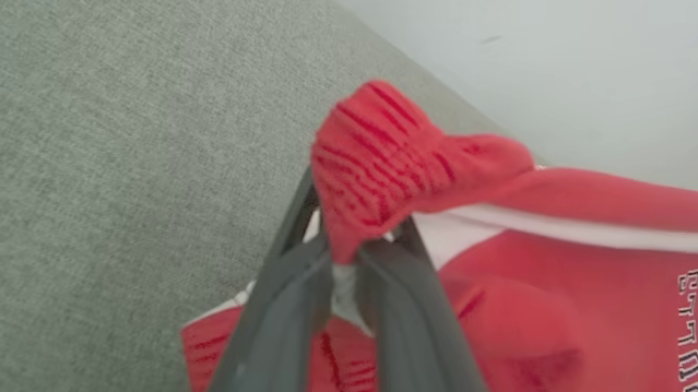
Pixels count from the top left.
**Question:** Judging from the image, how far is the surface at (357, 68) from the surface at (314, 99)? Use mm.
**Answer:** 61

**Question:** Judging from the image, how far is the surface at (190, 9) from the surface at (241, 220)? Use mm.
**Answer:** 97

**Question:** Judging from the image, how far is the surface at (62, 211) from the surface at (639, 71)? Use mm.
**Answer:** 573

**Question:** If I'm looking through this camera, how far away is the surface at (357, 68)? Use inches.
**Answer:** 11.1

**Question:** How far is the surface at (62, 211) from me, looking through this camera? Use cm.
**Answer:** 13.2

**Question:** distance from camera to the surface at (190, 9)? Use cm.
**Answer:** 20.7

